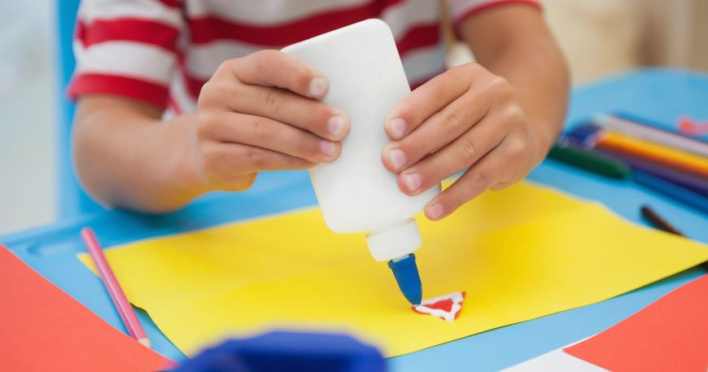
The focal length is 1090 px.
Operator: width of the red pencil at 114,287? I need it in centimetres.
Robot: 0.7 cm.
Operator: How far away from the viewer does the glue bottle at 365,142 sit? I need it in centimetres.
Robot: 56.4 cm.
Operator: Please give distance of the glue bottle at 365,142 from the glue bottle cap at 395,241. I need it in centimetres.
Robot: 5.5 cm.
